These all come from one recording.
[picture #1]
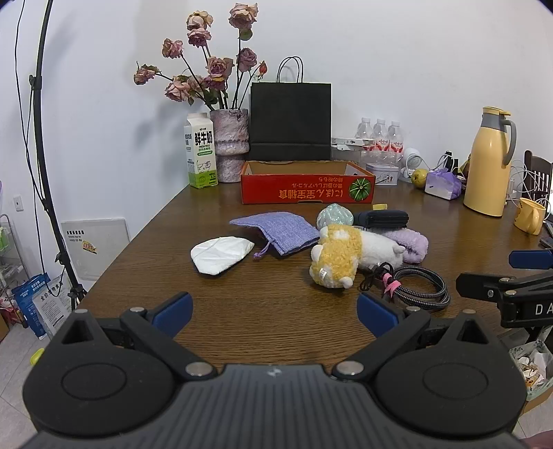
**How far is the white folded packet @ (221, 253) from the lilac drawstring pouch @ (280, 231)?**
About 9.4 centimetres, straight-line.

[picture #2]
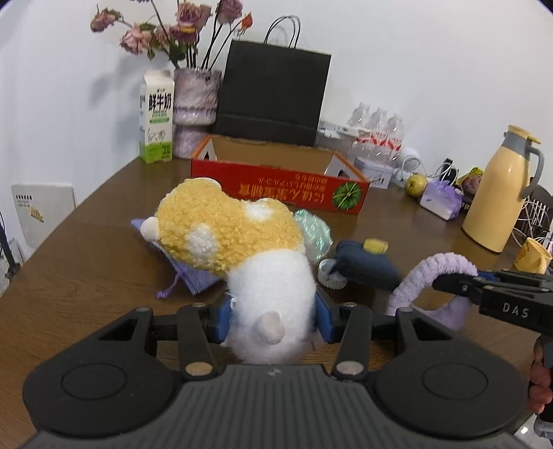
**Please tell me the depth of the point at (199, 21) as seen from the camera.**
Roughly 39.4 centimetres from the viewpoint.

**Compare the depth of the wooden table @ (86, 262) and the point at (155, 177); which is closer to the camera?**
The wooden table @ (86, 262) is closer to the camera.

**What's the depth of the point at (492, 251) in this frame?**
It's 47.7 centimetres away.

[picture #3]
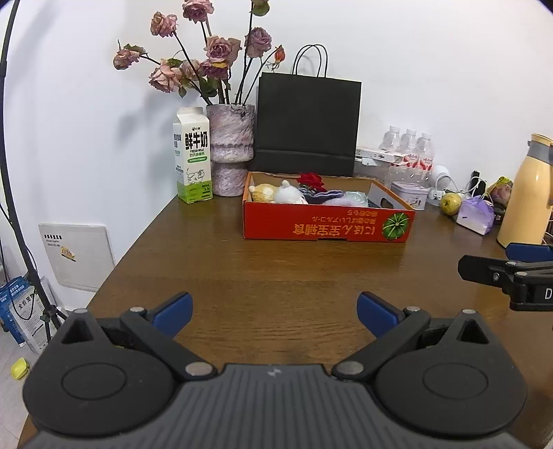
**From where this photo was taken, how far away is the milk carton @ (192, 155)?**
57.4 centimetres from the camera.

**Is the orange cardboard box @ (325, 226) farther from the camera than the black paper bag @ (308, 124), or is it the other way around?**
The black paper bag is further away.

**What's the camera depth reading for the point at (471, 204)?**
I'd say 55.3 centimetres.

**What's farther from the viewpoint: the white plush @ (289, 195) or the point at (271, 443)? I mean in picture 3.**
The white plush @ (289, 195) lies farther out.

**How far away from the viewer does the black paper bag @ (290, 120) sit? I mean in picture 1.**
Looks like 75.9 centimetres.

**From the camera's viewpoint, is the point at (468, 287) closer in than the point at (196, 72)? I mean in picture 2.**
yes

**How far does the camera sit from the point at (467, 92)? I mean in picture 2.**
Depth: 66.2 centimetres.

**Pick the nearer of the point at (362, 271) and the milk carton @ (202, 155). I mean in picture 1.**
That's the point at (362, 271).

